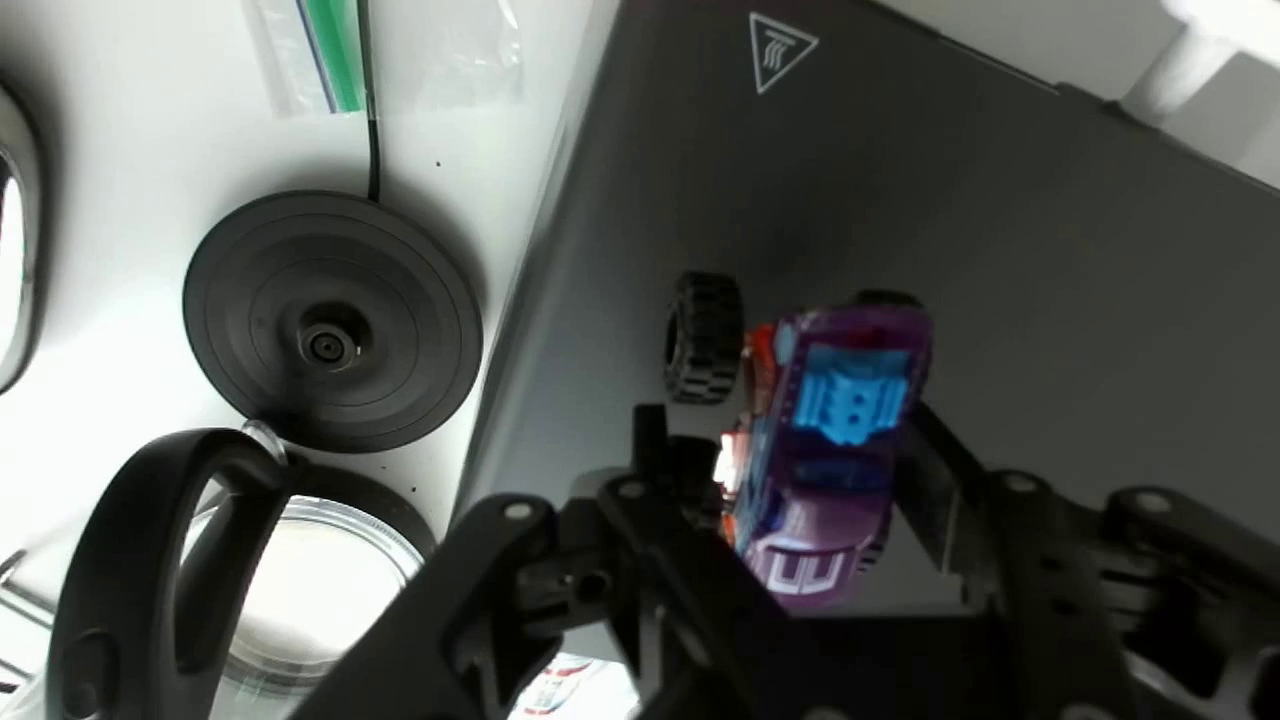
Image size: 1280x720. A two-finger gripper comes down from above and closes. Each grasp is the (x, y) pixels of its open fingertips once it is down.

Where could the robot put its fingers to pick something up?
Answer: [[283, 312], [379, 366]]

